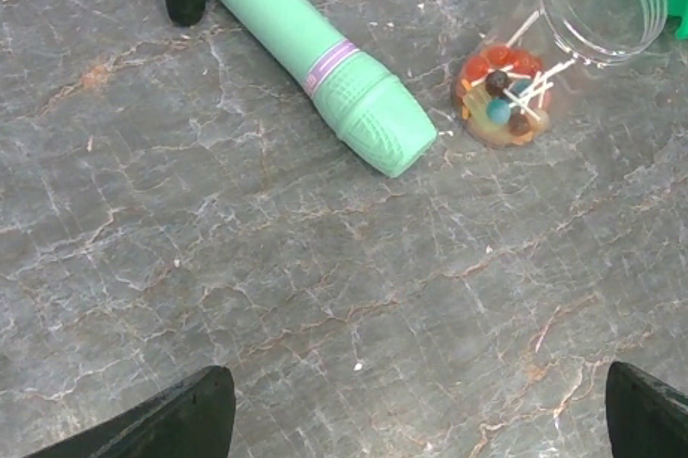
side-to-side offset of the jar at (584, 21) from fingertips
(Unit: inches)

3.1 inches right

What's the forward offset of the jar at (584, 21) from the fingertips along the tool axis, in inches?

8.3 inches

